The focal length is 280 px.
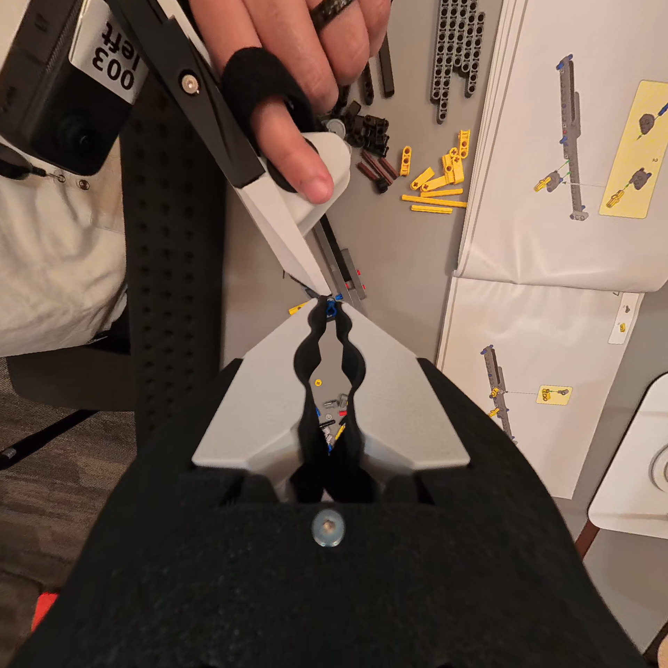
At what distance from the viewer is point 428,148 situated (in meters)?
0.26

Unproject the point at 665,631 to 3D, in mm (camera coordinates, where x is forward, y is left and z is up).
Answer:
(550, -651, -584)

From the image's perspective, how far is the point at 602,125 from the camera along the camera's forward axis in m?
0.25

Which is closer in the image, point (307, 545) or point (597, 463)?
point (307, 545)

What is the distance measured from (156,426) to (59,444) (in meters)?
1.44

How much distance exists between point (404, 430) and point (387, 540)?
0.03 meters

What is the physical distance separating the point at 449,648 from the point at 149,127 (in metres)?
0.36

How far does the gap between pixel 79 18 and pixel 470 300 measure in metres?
0.33

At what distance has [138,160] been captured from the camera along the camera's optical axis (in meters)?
0.26

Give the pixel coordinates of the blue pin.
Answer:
[329, 311]

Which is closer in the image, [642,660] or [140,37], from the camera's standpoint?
[642,660]

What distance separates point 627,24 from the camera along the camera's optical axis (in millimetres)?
229

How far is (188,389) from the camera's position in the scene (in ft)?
1.08

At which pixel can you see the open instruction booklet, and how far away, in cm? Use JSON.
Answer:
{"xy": [542, 181], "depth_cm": 26.1}

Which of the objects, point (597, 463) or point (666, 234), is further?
point (597, 463)

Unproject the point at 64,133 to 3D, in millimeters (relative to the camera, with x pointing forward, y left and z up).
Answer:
(142, 137, 101)

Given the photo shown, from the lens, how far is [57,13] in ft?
0.40

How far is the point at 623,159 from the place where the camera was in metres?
0.25

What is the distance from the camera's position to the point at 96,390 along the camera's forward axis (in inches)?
15.15
